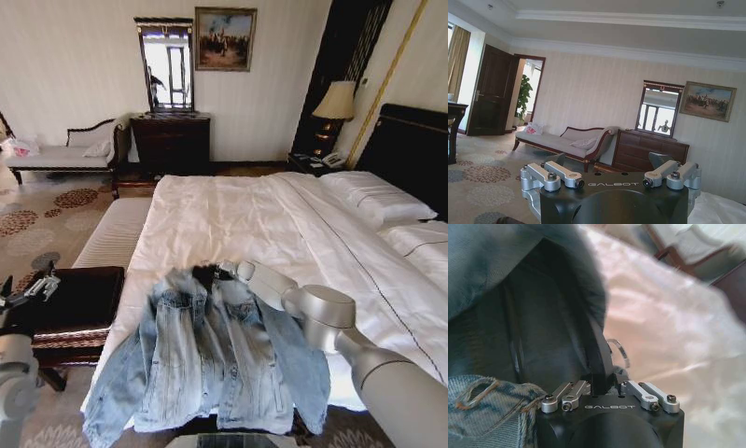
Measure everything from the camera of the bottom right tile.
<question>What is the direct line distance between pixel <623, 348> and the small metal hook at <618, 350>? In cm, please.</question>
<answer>Roughly 1.7 centimetres</answer>
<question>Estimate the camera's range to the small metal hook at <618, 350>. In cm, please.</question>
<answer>Roughly 37.1 centimetres</answer>
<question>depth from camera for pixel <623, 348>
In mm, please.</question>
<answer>Roughly 383 millimetres</answer>
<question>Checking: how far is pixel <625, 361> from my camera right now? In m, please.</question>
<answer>Roughly 0.370 metres</answer>
